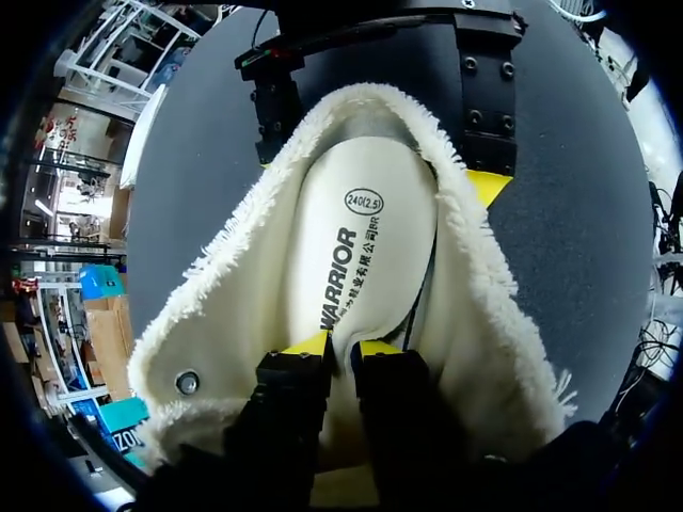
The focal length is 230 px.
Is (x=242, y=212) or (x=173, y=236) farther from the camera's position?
(x=173, y=236)

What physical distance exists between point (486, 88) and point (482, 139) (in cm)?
2.0

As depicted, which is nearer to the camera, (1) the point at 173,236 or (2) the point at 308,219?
(2) the point at 308,219

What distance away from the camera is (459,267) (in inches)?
2.60

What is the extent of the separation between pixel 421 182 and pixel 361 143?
1.29 inches

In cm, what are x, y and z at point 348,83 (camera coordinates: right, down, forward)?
(0.3, -11.5, 12.5)

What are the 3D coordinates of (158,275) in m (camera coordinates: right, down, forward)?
(-0.227, 0.031, 0.207)

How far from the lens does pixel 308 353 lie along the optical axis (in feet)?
0.255

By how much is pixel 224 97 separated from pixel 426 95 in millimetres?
202

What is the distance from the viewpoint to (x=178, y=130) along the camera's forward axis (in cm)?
21.0

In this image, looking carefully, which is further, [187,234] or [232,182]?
[187,234]

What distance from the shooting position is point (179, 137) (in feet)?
0.675

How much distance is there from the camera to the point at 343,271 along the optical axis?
0.314 ft

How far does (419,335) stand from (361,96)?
4.05 inches

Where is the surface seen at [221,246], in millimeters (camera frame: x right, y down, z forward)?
(-42, -1, 69)

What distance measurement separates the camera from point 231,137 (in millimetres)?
162

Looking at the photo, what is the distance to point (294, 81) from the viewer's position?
0.301 feet

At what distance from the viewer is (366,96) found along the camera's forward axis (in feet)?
0.243

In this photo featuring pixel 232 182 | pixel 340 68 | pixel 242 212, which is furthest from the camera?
pixel 232 182

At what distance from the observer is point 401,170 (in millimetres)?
92

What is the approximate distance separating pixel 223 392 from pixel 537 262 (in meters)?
0.154

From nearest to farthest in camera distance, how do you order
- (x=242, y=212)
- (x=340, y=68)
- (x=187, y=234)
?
(x=242, y=212)
(x=340, y=68)
(x=187, y=234)

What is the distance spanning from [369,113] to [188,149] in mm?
219
